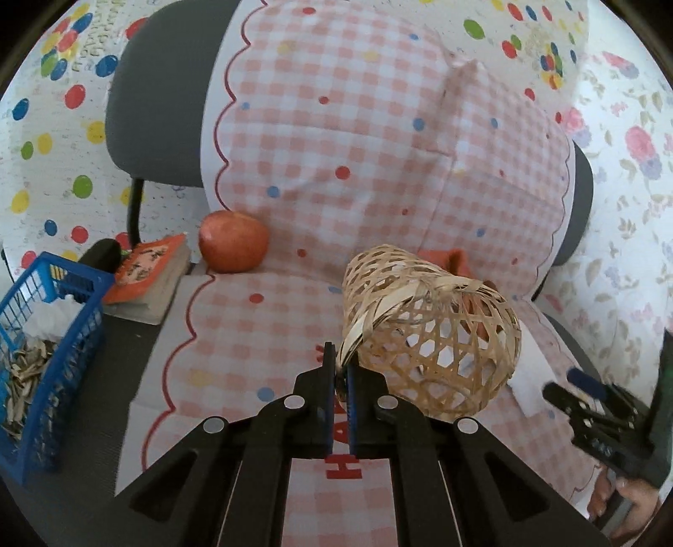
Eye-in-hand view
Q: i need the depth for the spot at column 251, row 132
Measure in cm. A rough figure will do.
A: 22
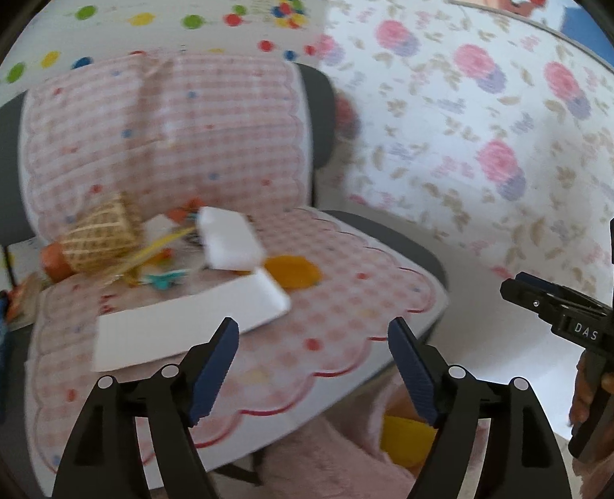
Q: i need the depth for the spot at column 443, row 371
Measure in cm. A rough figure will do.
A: 7
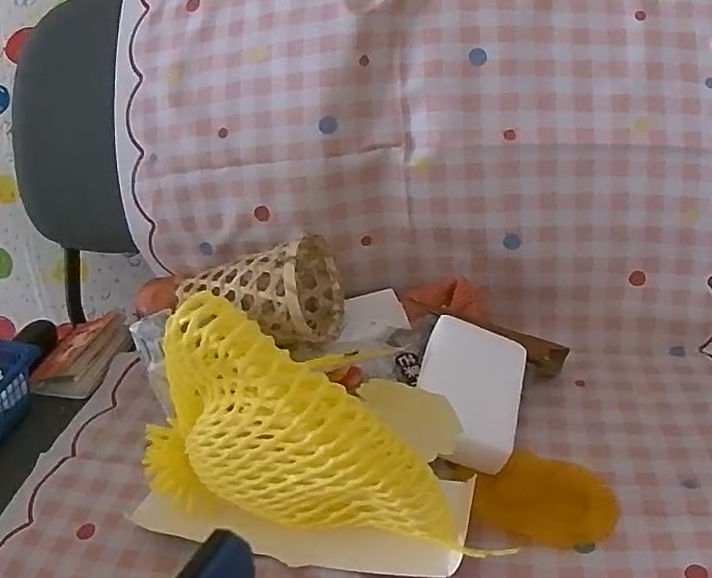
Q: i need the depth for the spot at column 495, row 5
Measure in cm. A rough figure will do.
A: 47
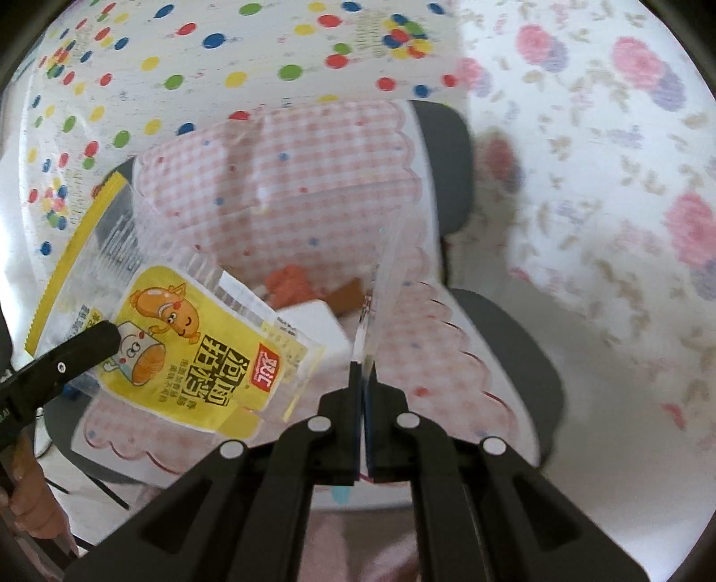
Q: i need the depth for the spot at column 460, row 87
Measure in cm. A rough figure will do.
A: 54
